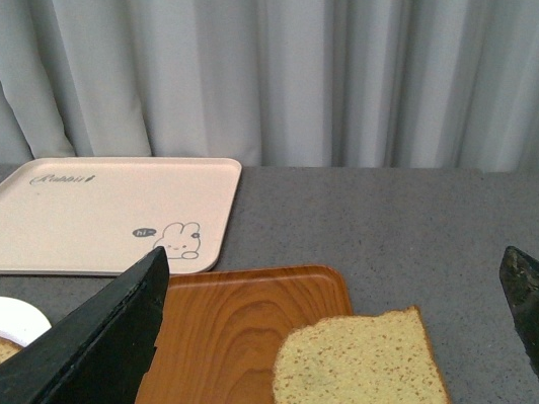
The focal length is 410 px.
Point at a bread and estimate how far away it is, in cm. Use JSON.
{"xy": [343, 358], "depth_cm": 35.5}
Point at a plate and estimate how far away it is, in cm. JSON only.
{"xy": [12, 318], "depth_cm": 40.1}
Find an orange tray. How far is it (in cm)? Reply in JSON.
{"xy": [228, 322], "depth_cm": 42.4}
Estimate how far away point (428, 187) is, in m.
0.649
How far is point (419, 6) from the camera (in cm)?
60.1
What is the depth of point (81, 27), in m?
0.569
